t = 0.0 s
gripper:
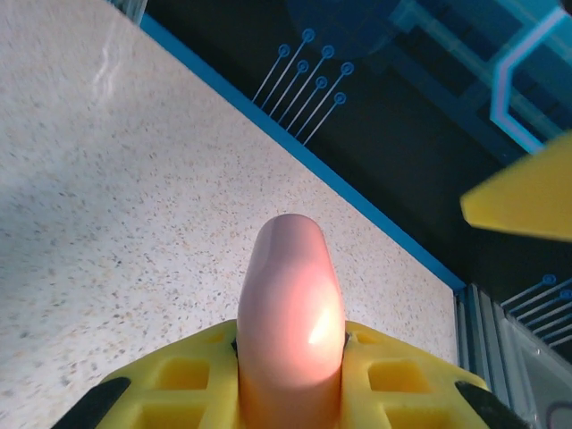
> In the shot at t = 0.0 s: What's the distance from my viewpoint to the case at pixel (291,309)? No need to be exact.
About 3 inches
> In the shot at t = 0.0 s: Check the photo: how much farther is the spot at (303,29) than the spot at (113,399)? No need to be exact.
About 17 inches
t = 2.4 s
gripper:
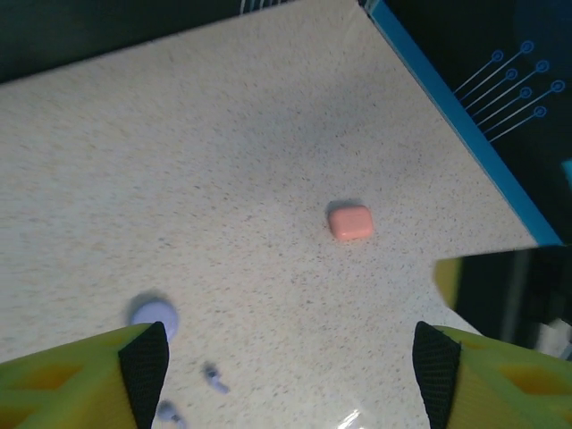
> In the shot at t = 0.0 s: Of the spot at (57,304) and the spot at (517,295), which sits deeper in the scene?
The spot at (517,295)
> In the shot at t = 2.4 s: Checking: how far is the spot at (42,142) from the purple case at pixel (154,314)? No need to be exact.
About 9 inches
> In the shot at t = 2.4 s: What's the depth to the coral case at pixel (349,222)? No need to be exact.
About 18 inches
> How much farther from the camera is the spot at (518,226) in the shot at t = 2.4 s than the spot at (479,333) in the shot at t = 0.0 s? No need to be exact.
3 inches
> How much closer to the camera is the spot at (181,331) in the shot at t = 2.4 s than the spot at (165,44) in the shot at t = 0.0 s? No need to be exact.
7 inches
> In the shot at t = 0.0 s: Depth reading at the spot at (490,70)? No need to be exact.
About 17 inches
